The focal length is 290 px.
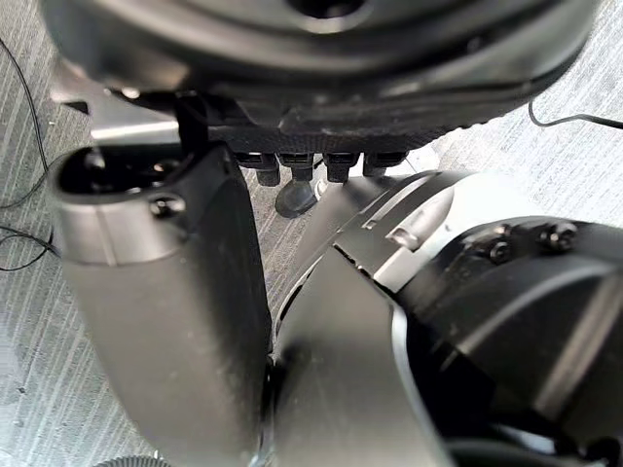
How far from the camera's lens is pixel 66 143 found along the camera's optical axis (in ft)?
1.979

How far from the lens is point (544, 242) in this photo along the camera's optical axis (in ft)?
0.290

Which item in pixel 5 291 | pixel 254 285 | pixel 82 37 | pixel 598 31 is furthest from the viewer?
pixel 5 291

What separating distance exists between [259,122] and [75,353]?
955 mm

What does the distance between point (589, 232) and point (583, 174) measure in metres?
0.700

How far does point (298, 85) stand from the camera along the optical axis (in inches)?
1.83

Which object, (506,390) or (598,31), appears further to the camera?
(598,31)

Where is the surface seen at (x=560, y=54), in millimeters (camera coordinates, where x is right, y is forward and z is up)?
(40, 48, 30)

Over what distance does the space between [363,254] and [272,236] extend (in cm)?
55.6

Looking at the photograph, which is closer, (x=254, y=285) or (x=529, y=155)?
(x=254, y=285)

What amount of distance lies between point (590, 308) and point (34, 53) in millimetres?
874

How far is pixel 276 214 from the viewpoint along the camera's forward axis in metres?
0.628

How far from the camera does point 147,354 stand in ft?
0.162

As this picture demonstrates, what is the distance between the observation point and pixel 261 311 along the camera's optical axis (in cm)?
6.8

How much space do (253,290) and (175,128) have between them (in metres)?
0.034

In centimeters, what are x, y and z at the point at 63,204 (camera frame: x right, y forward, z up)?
(-3.4, 3.9, 0.4)

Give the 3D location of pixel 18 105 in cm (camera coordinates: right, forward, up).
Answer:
(-60.9, 58.5, 27.0)

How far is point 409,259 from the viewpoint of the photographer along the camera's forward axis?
0.284 ft

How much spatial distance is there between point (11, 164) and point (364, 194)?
2.738 ft

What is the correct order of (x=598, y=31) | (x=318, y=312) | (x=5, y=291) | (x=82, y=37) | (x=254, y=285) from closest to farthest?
(x=82, y=37) → (x=254, y=285) → (x=318, y=312) → (x=598, y=31) → (x=5, y=291)

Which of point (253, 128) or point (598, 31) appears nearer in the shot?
point (253, 128)

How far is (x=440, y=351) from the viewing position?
0.061 m

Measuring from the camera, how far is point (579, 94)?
558 millimetres
